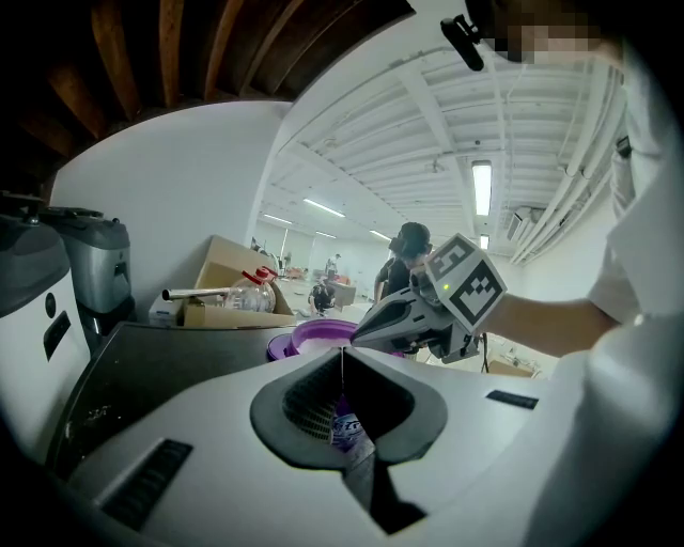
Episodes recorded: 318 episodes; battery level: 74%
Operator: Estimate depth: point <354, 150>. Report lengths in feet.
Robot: Roughly 6.2 ft from the viewpoint.
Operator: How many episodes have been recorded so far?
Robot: 318 episodes
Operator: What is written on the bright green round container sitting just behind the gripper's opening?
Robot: The round container behind the gripper's opening is purple, not green.
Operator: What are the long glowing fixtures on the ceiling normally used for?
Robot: Lighting the room
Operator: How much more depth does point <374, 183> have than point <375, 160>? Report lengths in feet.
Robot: Point <374, 183> is farther by 2.1 ft.
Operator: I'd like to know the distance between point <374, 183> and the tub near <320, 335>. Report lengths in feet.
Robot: Best guess: 9.9 ft.
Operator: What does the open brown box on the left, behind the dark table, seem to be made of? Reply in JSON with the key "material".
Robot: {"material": "cardboard"}
